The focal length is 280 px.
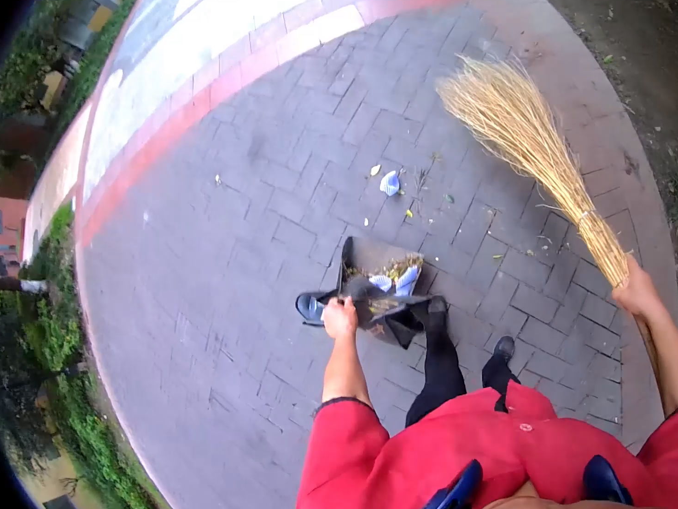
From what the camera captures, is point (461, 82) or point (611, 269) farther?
point (461, 82)

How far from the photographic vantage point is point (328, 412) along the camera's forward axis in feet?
1.144

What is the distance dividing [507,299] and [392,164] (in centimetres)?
81.5

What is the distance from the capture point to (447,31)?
3.742 ft

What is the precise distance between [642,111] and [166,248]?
3358 mm

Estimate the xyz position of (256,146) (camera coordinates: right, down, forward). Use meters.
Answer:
(-0.519, -0.640, 1.576)

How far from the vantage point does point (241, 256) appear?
1.630 m

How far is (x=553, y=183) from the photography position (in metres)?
0.520

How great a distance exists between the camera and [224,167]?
5.445ft

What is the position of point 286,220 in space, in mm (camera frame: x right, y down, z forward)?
(-279, -178, 1465)

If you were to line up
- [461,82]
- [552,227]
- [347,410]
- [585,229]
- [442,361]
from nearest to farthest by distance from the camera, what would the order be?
[347,410] < [585,229] < [442,361] < [461,82] < [552,227]

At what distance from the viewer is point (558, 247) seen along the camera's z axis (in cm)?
98.8

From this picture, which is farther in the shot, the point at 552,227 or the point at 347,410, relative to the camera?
the point at 552,227

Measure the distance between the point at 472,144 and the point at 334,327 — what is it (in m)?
1.054

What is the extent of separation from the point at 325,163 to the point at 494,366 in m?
1.257

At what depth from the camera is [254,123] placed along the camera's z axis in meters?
1.584

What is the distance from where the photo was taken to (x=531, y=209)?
3.400 feet

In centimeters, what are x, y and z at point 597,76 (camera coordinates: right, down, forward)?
(134.6, -100.4, 81.4)

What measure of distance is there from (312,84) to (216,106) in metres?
0.812

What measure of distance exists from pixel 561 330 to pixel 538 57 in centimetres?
148.7

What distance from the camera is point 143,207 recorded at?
6.898 ft

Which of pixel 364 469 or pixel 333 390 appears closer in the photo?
pixel 364 469

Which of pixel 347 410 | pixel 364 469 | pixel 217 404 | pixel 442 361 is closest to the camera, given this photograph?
pixel 364 469
